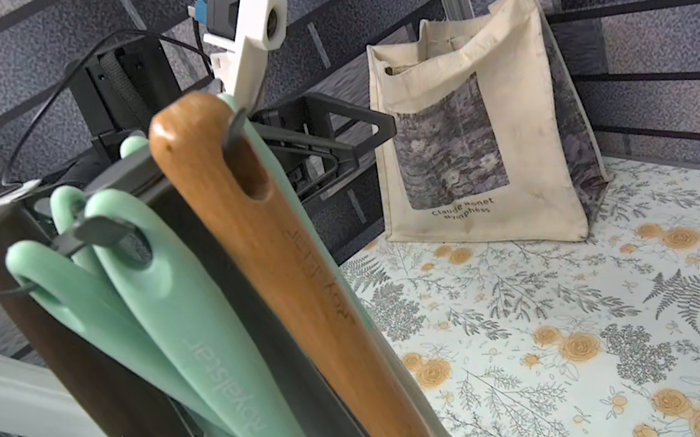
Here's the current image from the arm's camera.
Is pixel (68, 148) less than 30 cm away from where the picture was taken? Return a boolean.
False
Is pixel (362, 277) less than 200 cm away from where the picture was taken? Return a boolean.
True
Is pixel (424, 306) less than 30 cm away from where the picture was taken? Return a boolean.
False
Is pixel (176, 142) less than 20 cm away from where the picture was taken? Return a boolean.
True
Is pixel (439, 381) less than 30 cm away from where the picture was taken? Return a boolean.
False
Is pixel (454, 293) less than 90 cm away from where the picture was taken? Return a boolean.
True
